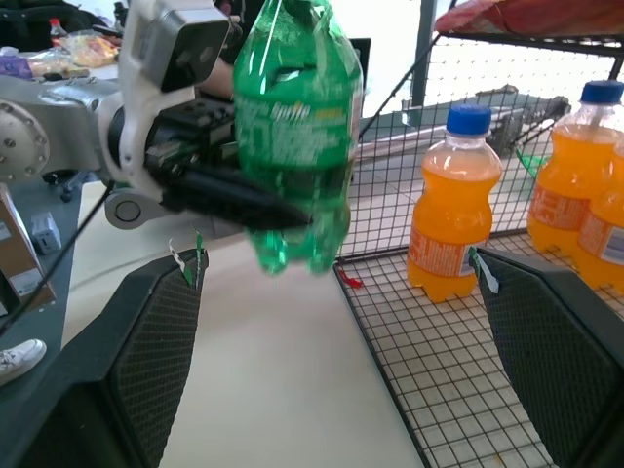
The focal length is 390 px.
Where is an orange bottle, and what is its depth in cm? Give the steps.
Pixel: (586, 136)
Endpoints: (550, 247), (604, 80)
Apparent span = sqrt((604 - 550)**2 + (247 - 80)**2) = 176 px
True span ~ 15.2 cm
Depth = focal length * true span / apparent span = 390 * 15.2 / 176 = 33.7 cm
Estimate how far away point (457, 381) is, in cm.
26.3
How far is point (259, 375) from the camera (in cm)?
27.5
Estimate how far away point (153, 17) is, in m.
0.17
